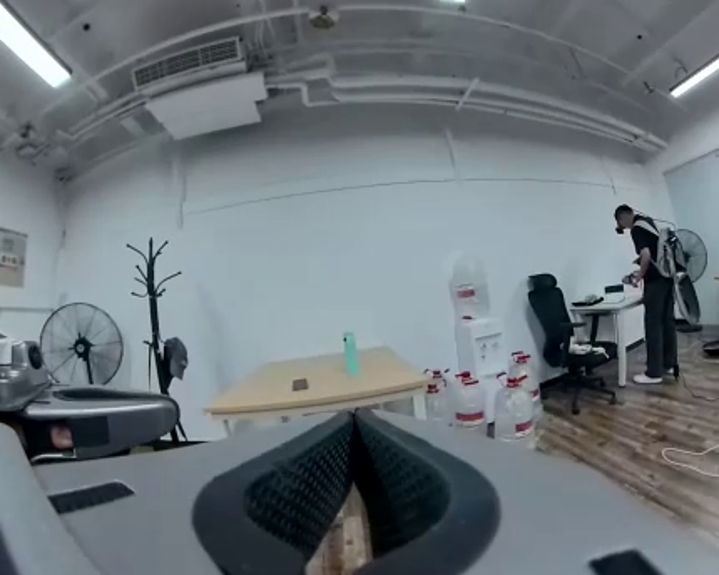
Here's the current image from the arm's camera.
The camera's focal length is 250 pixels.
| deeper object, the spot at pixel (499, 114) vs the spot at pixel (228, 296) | the spot at pixel (499, 114) |
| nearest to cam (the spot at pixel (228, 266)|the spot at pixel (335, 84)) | the spot at pixel (335, 84) |
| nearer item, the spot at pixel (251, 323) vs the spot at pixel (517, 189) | the spot at pixel (251, 323) |
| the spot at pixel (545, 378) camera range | 2.38 metres |
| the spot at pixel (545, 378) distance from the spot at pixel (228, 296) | 3.41 metres |
